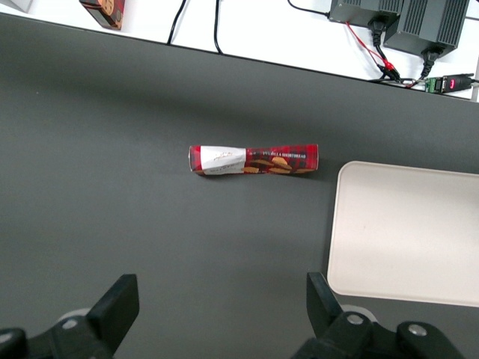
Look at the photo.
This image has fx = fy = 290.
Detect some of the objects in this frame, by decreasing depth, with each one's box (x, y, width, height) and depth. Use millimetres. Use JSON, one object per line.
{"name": "white plastic tray", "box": [328, 162, 151, 145], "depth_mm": 580}
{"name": "black power supply", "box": [384, 0, 84, 57], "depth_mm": 525}
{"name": "red cookie package", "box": [189, 144, 130, 31], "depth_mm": 466}

